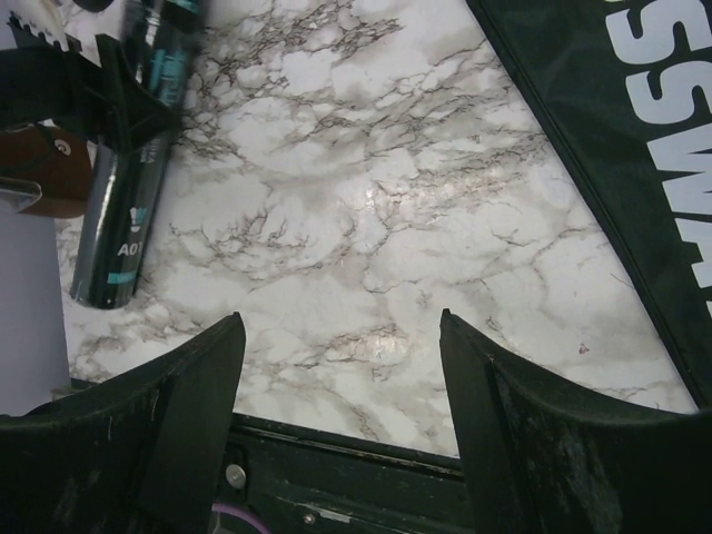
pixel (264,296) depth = 0.466 metres
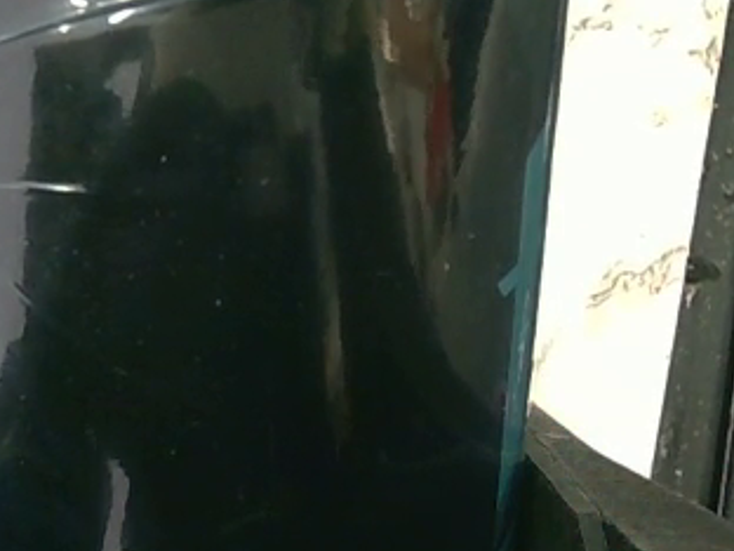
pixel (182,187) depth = 0.075 metres
